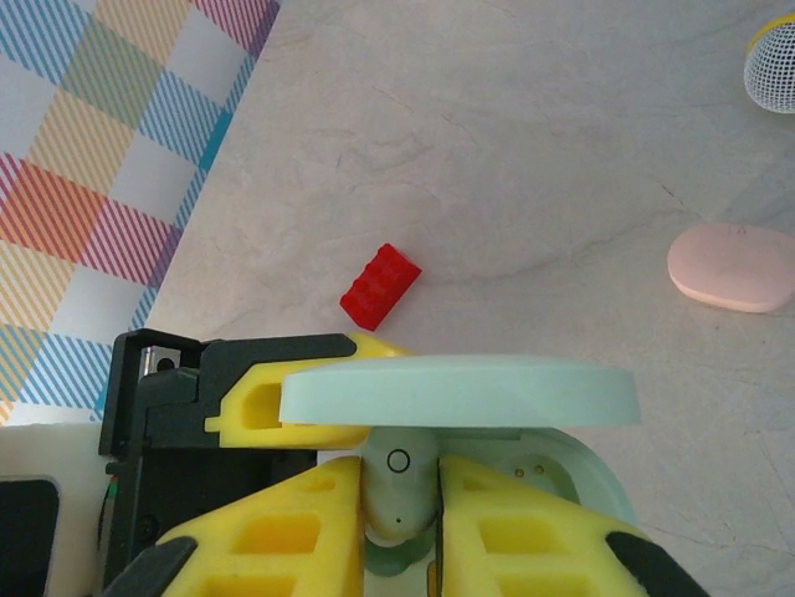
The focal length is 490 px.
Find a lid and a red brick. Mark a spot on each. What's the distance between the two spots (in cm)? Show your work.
Lid: at (460, 392), depth: about 6.4 cm
Red brick: at (380, 286), depth: about 37.6 cm
Offset in the image plane: about 2.8 cm
Depth offset = 37.6 - 6.4 = 31.2 cm
Distance = sqrt(offset in the image plane^2 + depth offset^2) = sqrt(2.8^2 + 31.2^2) = 31.3 cm
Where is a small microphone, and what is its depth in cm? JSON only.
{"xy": [773, 69], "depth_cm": 24.9}
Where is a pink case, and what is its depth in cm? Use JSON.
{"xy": [732, 268], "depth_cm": 24.3}
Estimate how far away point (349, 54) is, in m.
0.52
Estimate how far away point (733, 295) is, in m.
0.24
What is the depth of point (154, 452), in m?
0.12
